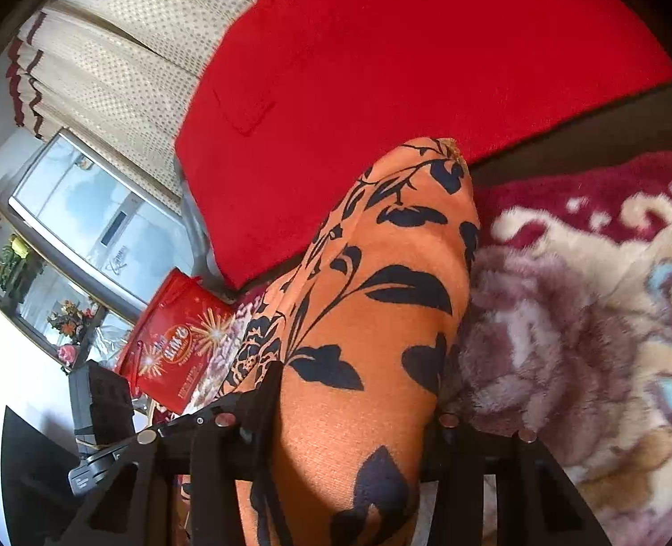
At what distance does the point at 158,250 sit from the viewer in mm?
1110

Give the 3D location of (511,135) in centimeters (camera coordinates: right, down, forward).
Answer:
(16.8, -13.6, 19.9)

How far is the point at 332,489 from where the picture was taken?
58mm

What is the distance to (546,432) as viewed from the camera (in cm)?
8.5

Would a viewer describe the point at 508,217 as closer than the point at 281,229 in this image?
Yes

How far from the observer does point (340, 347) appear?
0.283 ft

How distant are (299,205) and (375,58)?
0.846ft

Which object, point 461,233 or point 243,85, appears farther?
point 243,85

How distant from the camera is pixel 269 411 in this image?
0.08 meters

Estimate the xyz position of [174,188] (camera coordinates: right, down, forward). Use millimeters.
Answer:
(-773, -420, 1110)

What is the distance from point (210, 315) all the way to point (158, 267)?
29.63 inches

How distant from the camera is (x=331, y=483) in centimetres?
5.9

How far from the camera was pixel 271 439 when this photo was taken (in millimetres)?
74

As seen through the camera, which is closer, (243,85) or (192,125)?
(243,85)

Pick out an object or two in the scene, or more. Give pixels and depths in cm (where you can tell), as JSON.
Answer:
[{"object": "plush floral blanket", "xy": [574, 337]}, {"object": "red cushion", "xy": [395, 69], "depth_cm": 24.6}]

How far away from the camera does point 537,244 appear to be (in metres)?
0.15

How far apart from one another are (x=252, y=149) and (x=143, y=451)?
1.661 feet

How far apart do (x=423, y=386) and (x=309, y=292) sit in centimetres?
6.6
